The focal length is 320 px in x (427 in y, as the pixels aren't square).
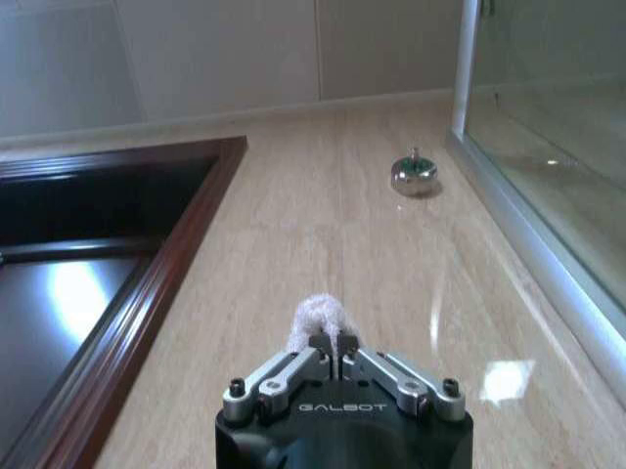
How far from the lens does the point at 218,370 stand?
13.81 inches

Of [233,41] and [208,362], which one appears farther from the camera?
[233,41]

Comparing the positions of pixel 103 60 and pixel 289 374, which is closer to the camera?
pixel 289 374

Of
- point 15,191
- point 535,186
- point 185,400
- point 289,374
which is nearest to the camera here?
point 289,374

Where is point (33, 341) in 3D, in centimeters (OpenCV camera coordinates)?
(-51.0, 13.7, 56.9)

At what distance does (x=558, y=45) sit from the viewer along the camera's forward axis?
44.2 cm

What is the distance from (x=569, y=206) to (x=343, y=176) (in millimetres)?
369

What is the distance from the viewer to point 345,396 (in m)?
0.137

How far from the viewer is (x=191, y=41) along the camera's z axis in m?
0.939

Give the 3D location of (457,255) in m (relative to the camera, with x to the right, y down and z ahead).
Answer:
(0.195, 0.016, 0.436)

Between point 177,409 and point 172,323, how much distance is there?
109 mm

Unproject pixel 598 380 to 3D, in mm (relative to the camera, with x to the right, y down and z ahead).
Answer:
(258, 96, 288)

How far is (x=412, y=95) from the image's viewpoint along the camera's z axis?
3.100 ft

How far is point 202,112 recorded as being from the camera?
1026mm

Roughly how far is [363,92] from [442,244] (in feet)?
1.982

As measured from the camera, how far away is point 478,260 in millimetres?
424

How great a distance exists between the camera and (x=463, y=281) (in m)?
0.400

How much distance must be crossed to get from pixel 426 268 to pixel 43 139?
4.304 ft

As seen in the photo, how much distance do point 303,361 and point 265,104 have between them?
3.061 feet

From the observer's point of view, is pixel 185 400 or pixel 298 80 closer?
pixel 185 400

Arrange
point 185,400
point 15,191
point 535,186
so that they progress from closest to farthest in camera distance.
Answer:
point 185,400 → point 535,186 → point 15,191

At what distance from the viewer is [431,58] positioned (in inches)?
34.81

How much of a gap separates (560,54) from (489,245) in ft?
0.733
